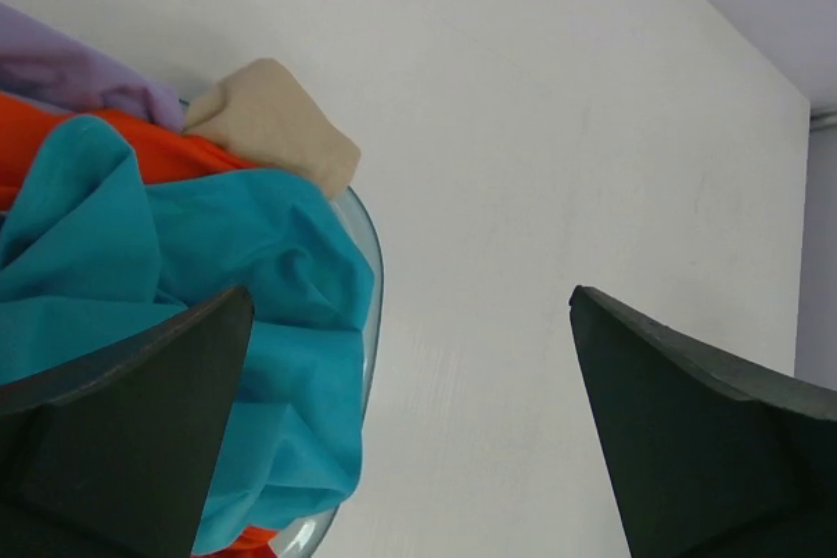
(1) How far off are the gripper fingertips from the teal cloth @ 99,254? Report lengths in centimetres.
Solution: It measures 11.6 centimetres.
